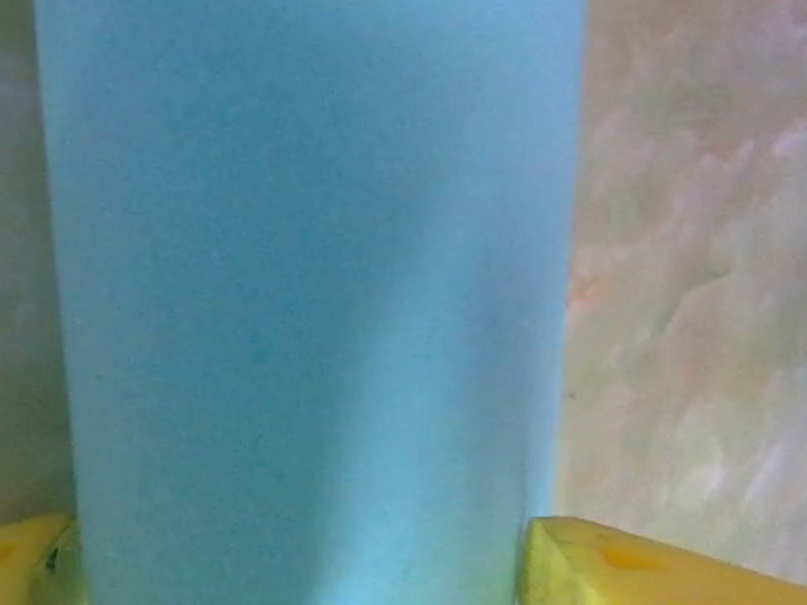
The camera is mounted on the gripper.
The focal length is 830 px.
Move the jaws to point at the paper at (297, 209): how far each way, in centimeters? Answer in JSON. Positive means right and up.
Answer:
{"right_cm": -0.1, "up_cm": 3.9}
